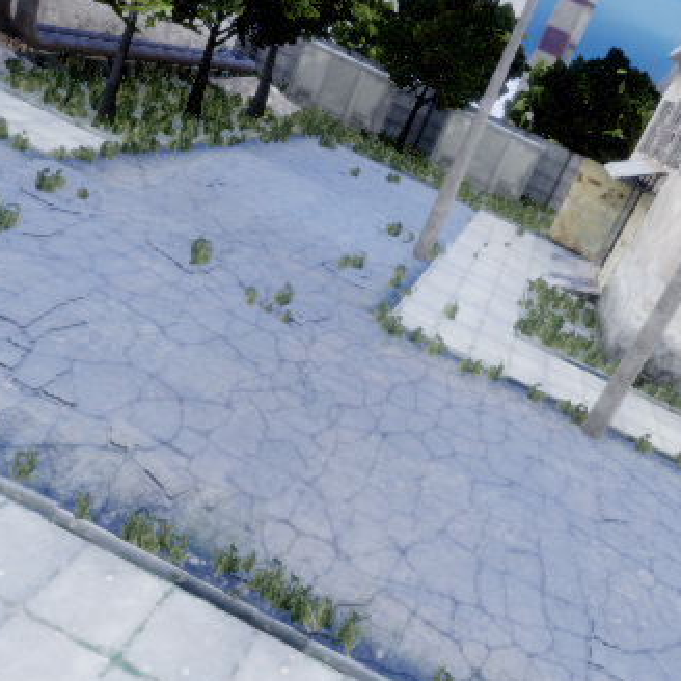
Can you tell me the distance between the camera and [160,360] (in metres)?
10.9

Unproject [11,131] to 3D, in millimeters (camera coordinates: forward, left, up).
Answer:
(17349, 8008, 5223)

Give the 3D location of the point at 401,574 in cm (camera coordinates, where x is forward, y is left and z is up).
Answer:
(852, -82, -293)

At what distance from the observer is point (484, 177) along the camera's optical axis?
35.5m

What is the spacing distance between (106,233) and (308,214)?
7408 mm

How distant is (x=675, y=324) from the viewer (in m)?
16.7

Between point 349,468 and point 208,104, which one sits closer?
point 349,468

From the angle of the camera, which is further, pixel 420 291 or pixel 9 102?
pixel 9 102

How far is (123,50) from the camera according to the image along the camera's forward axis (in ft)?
65.7

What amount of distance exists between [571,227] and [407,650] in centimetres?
2518

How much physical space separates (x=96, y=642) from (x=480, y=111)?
16.4 meters

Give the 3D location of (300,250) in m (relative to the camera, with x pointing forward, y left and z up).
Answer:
(17.41, 0.96, 2.39)

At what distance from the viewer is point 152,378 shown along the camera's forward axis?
408 inches

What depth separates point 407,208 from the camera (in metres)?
25.9

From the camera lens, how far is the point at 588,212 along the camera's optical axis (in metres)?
28.4

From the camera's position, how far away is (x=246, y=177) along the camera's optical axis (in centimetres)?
2138

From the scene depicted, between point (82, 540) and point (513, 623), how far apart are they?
204 inches

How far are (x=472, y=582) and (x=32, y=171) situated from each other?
42.7 ft

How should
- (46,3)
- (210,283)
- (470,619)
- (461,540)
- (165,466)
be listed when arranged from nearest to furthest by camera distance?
(470,619)
(165,466)
(461,540)
(210,283)
(46,3)

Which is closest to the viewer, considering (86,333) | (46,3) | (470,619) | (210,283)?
(470,619)

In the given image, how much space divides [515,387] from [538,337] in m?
3.83

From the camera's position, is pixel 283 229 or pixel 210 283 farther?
pixel 283 229

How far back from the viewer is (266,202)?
1991 cm
